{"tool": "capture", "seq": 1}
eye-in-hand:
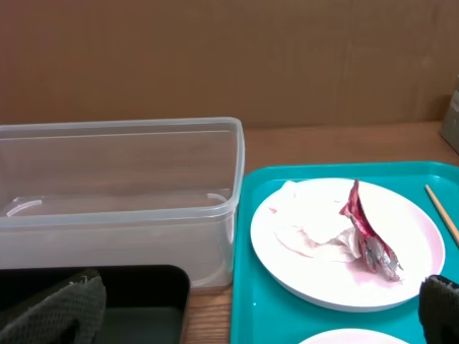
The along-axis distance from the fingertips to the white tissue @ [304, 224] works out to 9.1 inches.
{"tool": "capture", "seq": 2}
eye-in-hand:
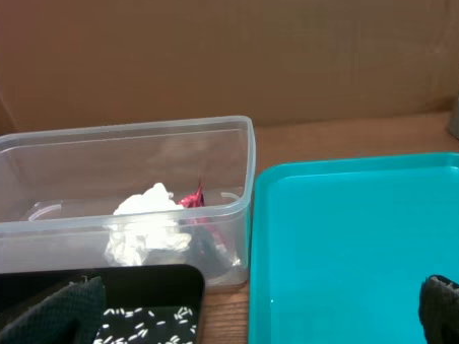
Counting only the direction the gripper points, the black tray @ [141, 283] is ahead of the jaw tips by 5.2 inches.
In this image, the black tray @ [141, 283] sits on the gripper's left.
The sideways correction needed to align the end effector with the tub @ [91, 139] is 8.3 inches to the left.
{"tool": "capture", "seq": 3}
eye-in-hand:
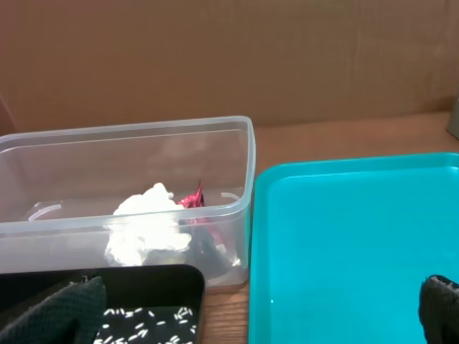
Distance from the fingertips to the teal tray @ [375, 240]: 10.6 inches.
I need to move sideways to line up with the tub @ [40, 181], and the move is 11.6 inches to the left.
